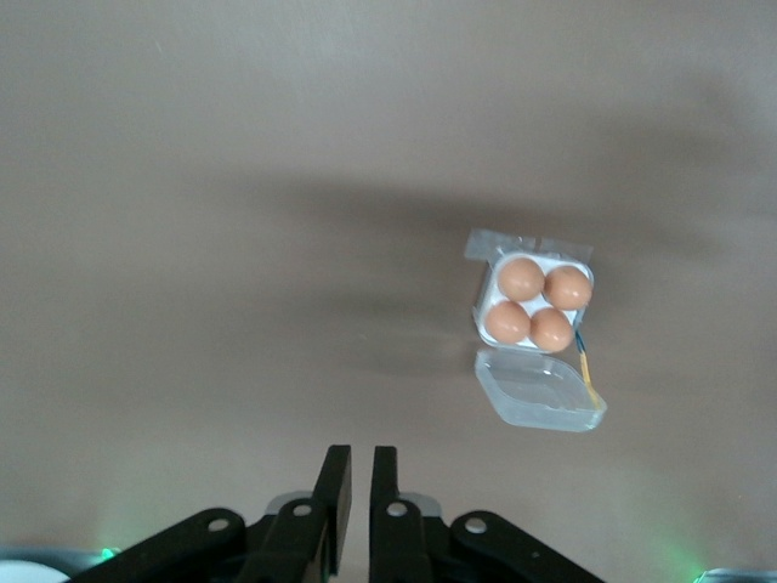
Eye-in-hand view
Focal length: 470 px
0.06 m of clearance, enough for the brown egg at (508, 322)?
yep
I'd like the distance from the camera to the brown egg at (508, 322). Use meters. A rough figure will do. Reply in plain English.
Depth: 0.45 m.
